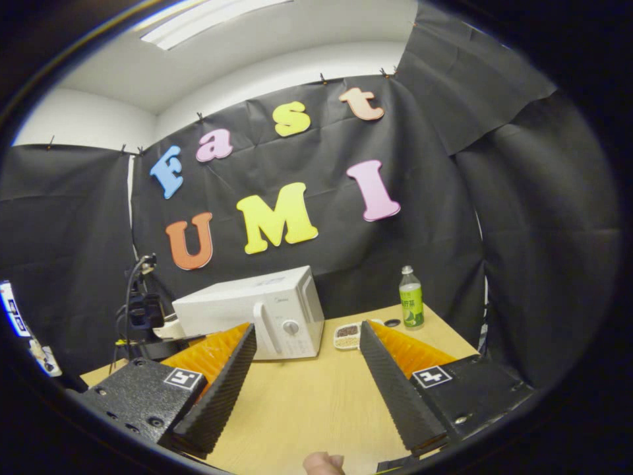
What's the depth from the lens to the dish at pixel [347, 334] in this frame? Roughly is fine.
62 cm
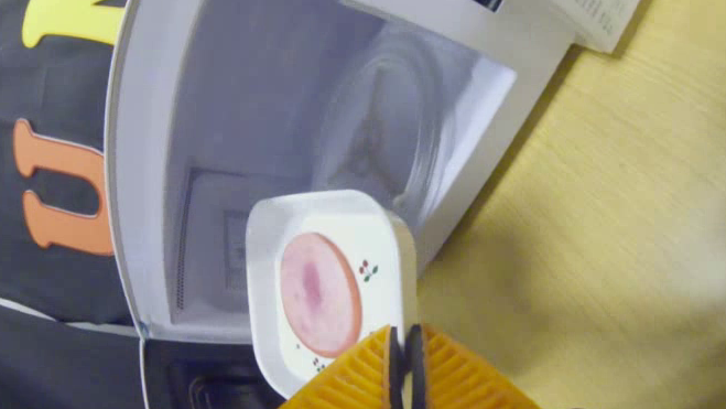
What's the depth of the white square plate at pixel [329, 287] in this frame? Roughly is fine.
19 cm
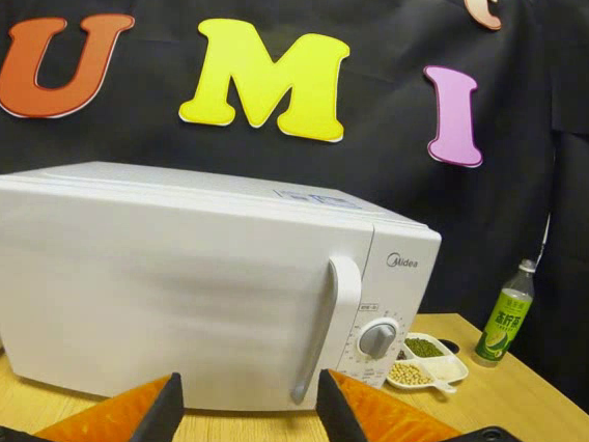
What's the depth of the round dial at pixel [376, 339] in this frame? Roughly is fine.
27 cm
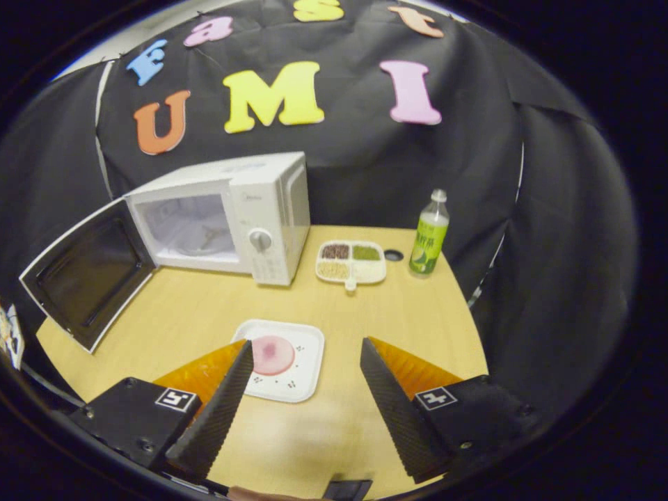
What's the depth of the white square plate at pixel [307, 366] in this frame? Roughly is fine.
30 cm
